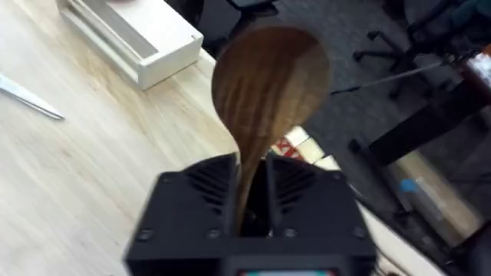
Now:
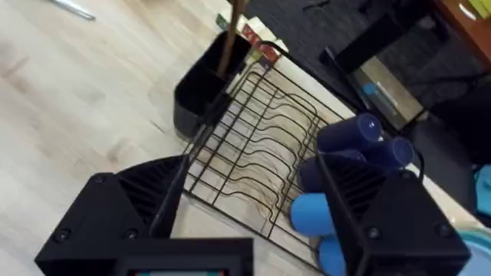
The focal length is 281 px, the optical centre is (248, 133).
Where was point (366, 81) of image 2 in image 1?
[403, 177]
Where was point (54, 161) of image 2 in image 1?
out of view
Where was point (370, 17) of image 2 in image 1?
[402, 104]
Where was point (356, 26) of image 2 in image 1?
[388, 113]
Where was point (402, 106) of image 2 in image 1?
[449, 210]
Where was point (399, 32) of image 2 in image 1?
[446, 128]
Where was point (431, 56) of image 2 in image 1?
[473, 149]
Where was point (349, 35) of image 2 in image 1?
[380, 123]
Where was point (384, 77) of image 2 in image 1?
[425, 172]
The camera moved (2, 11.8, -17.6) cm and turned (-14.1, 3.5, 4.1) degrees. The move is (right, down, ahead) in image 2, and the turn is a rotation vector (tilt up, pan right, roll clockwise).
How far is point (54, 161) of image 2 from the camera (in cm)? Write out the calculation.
Match in image 1: out of view, so can't triangulate
Estimated depth ≈ 40.4 cm
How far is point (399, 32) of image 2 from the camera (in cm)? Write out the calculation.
Match in image 1: (446, 128)
Lens distortion: small
Without the rotation = (446, 128) rotated by (14.1, -3.5, -4.1) degrees = (425, 45)
Disparity in x = 425 − 399 = 26 px
Pixels from centre = 425 − 248 = 177 px
Depth = (focal length × move right − pixels from centre × move ahead) ÷ disparity = (281 × 2 − 177 × (-17.6)) ÷ 26 = (562 − (-3115.2)) ÷ 26 = 3677.2 ÷ 26 = 141.4 cm
